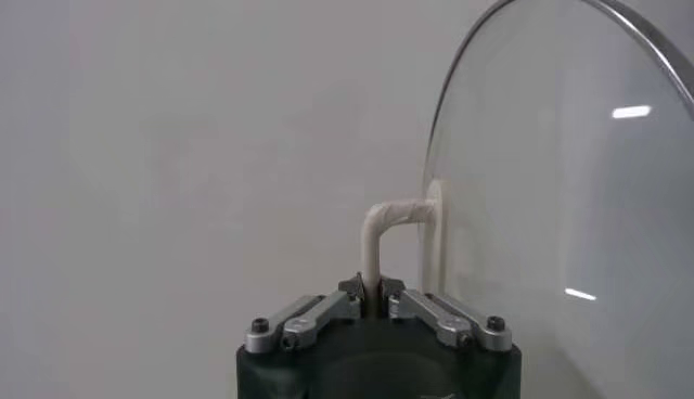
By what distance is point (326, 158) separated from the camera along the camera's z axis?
19.88 inches

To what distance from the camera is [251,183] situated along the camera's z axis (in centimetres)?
51.4

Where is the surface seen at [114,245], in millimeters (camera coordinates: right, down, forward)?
(-354, 61, 540)

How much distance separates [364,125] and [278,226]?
18.9cm

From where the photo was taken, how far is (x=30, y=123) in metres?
0.531

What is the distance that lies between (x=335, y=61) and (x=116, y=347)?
543mm

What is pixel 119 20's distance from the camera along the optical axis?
1.684 feet

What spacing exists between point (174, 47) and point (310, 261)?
366mm

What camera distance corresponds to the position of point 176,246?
531mm

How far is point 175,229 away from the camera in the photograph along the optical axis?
52.9 cm

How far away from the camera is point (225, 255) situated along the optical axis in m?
0.526

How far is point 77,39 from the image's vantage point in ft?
1.707

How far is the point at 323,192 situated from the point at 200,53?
10.43 inches

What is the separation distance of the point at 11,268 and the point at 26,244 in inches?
1.82

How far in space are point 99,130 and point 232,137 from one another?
0.675 feet

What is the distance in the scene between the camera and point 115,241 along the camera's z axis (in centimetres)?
54.0

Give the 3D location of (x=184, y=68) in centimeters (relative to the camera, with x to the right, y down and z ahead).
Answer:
(-23.3, -19.6, 51.1)

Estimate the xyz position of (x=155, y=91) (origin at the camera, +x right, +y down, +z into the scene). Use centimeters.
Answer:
(-27.9, -16.5, 51.8)
